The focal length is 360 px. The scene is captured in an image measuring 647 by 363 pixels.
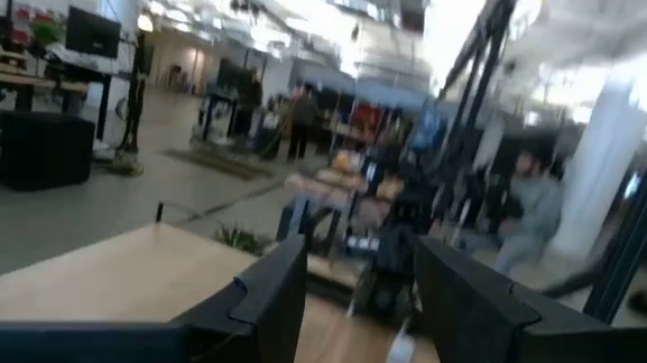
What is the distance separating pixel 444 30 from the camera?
4.145 metres

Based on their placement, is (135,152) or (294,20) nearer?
(135,152)

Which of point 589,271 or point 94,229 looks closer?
point 589,271

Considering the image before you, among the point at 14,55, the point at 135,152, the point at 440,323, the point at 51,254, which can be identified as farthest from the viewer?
the point at 135,152

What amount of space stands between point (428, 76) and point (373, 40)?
0.821 meters

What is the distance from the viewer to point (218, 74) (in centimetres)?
510.8

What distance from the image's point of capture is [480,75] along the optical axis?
210.1 cm

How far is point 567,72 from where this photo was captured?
3600 mm

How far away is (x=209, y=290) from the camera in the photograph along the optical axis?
400 mm

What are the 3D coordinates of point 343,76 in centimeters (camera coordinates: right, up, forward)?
(26.4, 135.7, 473.6)

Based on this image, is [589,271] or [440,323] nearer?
[440,323]

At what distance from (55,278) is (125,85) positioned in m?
4.140

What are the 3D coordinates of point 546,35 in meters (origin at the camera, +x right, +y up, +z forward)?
(2.218, 1.454, 3.545)

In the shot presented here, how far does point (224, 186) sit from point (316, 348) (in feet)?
11.859

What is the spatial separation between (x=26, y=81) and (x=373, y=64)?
3.465 metres

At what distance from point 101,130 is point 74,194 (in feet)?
3.649

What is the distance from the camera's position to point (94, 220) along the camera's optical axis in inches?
98.49

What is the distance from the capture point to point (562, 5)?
331.2 centimetres

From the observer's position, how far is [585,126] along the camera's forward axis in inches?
138.15

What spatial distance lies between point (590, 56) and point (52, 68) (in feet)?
15.966

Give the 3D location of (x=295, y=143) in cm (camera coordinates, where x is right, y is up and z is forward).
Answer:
(-38.6, 51.8, 507.7)

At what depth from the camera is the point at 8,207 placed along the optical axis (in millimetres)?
2368

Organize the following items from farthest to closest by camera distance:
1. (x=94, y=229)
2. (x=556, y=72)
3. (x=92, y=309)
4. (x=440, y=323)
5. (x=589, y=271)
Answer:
(x=556, y=72) → (x=94, y=229) → (x=589, y=271) → (x=92, y=309) → (x=440, y=323)
